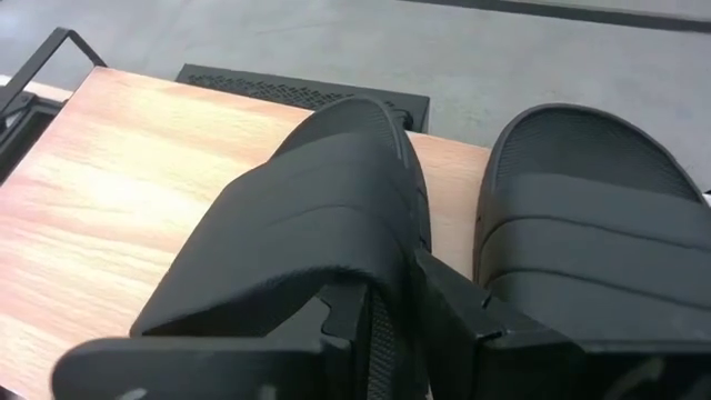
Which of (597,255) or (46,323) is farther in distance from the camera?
(46,323)

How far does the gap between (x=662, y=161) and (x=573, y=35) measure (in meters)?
1.626

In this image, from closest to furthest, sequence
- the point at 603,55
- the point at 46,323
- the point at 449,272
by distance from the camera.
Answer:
the point at 449,272
the point at 46,323
the point at 603,55

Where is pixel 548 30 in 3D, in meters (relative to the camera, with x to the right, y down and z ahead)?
(0.788, -0.708, 1.464)

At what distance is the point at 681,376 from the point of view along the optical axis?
3.6 cm

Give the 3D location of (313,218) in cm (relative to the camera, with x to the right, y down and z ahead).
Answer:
(-1.3, 0.5, 11.3)

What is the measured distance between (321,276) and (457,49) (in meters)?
1.590

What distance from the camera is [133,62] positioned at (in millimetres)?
1699

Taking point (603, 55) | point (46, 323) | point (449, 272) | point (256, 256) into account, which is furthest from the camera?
point (603, 55)

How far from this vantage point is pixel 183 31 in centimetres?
174.4

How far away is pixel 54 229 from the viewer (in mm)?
212

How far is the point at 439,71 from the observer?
1443 mm

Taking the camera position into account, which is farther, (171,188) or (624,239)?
(171,188)

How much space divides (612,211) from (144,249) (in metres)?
0.222

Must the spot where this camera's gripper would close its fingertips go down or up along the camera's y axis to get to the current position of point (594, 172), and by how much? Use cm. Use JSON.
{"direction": "up", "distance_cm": 3.1}

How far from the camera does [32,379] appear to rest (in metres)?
0.178

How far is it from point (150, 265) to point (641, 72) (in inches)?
66.58

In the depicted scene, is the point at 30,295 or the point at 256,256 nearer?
the point at 256,256

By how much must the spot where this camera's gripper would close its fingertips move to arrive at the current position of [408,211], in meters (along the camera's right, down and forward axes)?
(0.008, -0.016, 0.018)

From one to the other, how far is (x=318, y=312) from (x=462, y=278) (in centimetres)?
3.7

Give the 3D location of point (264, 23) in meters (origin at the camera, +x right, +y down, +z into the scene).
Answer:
(-0.430, -0.848, 1.693)

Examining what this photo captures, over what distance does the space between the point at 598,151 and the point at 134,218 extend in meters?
0.242

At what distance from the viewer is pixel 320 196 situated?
0.396 ft

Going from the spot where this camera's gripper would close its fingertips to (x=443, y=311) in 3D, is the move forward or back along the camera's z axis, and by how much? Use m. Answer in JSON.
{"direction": "back", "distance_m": 0.033}

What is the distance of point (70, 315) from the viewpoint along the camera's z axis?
0.622 feet

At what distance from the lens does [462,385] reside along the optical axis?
0.223 feet

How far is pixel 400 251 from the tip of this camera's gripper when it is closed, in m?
0.005
